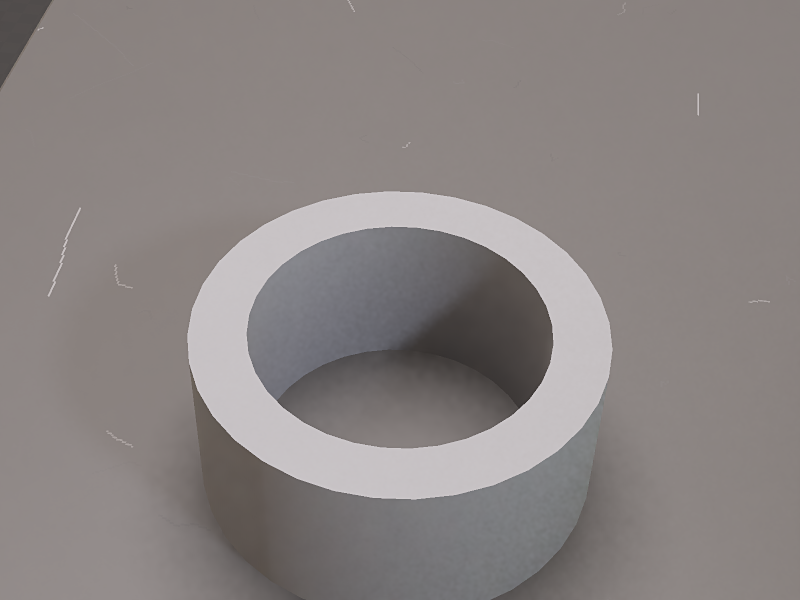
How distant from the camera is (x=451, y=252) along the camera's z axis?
0.383 m

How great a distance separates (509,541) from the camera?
1.114 feet

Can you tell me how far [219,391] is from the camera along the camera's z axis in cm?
33.7

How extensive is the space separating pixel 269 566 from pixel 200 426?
0.039 metres

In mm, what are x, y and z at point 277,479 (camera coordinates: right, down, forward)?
(-28, 41, 324)

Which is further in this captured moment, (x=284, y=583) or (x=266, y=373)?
(x=266, y=373)

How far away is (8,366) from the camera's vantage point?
40.6 cm

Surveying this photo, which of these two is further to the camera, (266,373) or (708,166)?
(708,166)

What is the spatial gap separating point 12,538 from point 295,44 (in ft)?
0.750

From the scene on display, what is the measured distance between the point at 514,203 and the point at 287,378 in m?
0.107

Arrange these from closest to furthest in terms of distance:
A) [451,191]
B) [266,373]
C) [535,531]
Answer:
[535,531]
[266,373]
[451,191]

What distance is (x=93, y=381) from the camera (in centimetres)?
40.2

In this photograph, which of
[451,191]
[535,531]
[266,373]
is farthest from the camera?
[451,191]

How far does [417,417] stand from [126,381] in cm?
8.3

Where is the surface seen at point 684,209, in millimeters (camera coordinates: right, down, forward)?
(92, -29, 461)

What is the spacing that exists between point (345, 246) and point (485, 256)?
0.123 feet

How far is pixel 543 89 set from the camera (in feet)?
1.656

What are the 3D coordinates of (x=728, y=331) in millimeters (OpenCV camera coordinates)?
(97, 9, 422)

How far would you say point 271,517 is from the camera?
0.336 meters

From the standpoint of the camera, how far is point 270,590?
13.96 inches

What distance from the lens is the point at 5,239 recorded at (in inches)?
17.45
